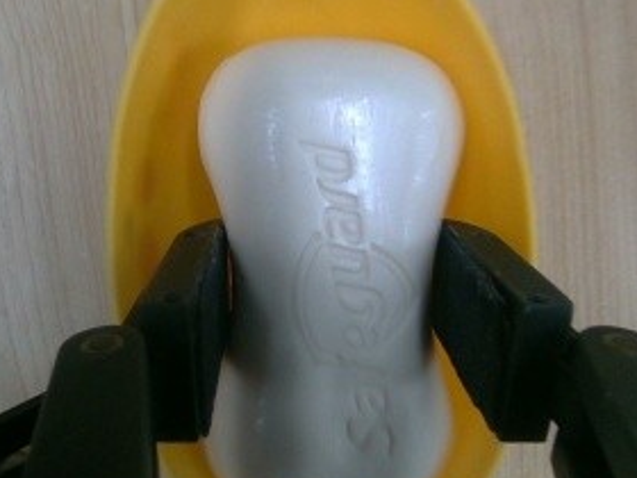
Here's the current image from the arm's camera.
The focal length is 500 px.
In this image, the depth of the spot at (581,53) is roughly 15 centimeters.
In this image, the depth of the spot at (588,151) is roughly 15 centimeters.
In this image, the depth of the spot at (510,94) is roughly 15 centimeters.
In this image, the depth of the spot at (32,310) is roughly 13 centimeters.
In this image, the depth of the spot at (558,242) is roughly 15 centimeters.
